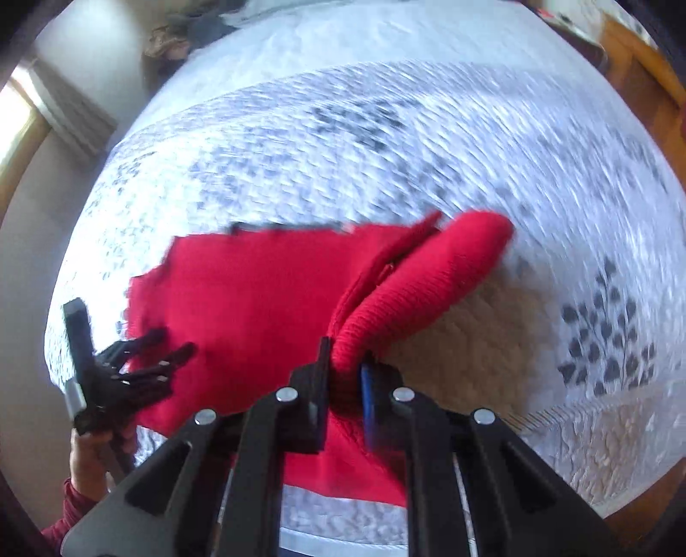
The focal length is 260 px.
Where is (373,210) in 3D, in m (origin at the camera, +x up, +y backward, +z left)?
(0.087, -0.311, -0.036)

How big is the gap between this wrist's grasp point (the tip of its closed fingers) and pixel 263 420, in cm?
6.7

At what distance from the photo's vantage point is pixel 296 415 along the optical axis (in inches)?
2.95

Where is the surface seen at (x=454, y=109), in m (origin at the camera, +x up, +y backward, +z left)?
(0.284, -0.339, -0.184)

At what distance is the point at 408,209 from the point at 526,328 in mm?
188

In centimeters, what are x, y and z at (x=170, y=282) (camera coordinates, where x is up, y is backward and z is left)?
(-0.1, -32.3, 25.0)

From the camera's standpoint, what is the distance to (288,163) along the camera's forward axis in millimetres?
378

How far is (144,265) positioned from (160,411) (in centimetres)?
25.4

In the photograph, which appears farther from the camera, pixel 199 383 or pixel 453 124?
pixel 453 124

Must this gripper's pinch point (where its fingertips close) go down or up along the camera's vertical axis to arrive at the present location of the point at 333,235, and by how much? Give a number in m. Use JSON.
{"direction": "up", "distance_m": 0.089}

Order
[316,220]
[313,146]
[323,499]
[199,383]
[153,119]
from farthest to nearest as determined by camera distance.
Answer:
[153,119] → [313,146] → [316,220] → [199,383] → [323,499]

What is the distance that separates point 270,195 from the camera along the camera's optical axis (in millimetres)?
359

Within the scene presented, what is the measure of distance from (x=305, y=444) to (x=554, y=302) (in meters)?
0.269

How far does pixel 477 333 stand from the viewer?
0.733 feet

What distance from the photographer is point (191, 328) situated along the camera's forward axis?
0.932ft

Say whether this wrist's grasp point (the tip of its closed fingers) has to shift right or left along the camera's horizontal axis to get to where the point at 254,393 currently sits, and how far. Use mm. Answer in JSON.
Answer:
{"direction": "left", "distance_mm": 90}

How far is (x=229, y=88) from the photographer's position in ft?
1.739

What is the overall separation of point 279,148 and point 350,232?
0.228 metres

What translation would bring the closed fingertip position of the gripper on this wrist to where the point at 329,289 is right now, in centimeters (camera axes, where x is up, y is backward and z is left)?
(2.8, -14.6, 1.5)

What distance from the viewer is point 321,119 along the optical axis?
0.401 metres

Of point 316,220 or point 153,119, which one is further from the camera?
point 153,119

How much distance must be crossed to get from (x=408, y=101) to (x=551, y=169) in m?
0.263

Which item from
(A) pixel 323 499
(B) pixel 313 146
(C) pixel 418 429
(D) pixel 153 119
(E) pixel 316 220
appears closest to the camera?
(C) pixel 418 429

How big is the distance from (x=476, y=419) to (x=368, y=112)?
1.510ft

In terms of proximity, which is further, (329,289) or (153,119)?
(153,119)

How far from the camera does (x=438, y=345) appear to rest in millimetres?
229

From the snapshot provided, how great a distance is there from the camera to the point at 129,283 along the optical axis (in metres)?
0.347
